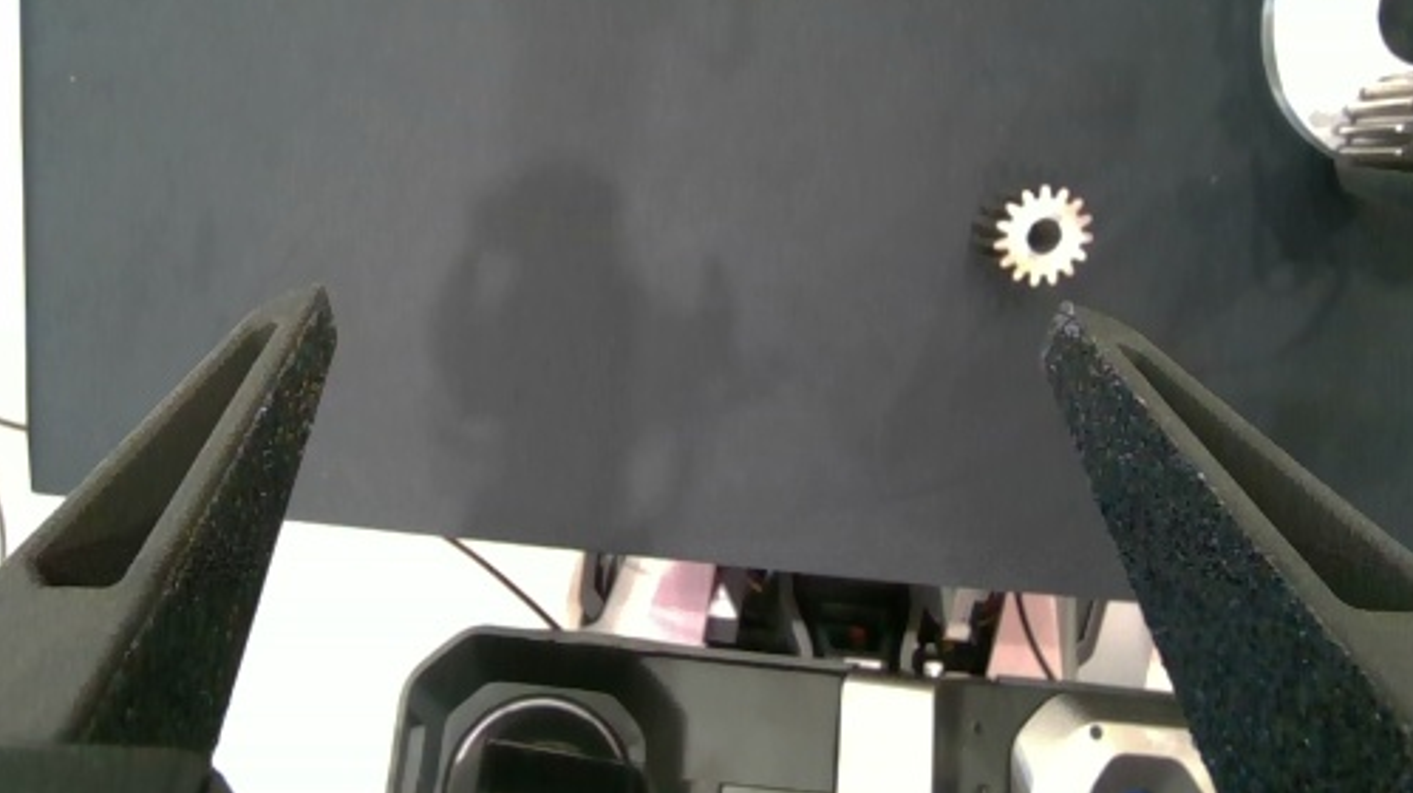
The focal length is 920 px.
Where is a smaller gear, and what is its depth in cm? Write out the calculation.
Pixel: (1032, 230)
Endpoints: (998, 259), (1086, 212)
Size in pixels = √((1086 - 998)² + (259 - 212)²) = 100 px
Actual size ≈ 4.1 cm
Distance = focal length · actual size / size in pixels = 920 · 4.1 / 100 = 37.7 cm
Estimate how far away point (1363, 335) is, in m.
0.426
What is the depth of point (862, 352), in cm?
42.0
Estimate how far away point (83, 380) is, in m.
0.407
